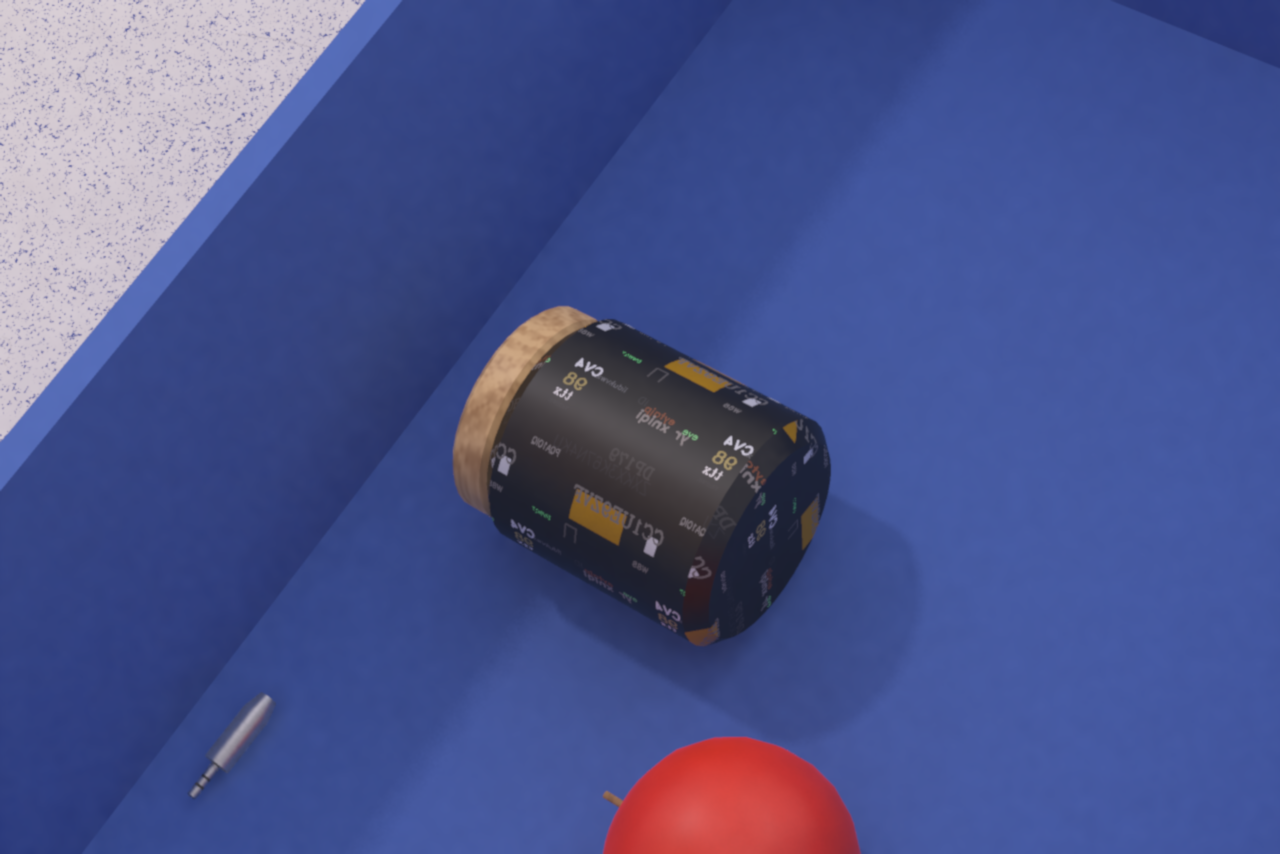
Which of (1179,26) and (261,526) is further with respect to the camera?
(1179,26)

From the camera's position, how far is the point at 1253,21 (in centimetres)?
86.7

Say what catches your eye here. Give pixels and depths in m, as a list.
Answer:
- plug [235, 739]: 0.821 m

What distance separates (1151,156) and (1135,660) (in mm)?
199

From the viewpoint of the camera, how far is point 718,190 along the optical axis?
903 mm

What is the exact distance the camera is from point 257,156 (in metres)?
0.738

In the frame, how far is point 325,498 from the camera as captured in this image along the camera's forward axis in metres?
0.853

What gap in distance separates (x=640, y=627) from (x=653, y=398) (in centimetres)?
9.5

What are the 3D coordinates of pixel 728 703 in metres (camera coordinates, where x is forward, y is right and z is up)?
(0.804, 0.030, -0.093)

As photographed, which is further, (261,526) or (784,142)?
(784,142)

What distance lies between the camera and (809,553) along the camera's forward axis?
2.705ft

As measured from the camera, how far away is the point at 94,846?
823 mm

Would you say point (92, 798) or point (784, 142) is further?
point (784, 142)

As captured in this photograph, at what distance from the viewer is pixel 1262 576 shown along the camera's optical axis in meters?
0.790

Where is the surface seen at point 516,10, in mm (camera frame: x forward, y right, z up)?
(815, -42, 142)

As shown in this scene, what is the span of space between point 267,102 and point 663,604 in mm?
318

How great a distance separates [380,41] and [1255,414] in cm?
32.2

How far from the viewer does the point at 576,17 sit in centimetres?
85.0
